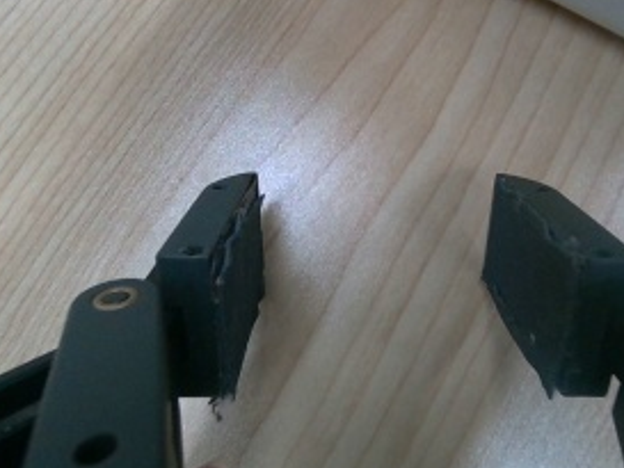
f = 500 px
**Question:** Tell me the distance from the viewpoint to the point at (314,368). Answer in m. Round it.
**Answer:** 0.11

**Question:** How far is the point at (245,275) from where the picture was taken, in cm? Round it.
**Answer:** 9

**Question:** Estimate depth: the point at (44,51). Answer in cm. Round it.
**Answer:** 13

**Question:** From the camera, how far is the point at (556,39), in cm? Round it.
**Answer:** 12

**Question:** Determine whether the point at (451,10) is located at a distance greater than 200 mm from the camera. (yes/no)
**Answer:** No.

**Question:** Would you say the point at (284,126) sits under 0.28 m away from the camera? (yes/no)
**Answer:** Yes.

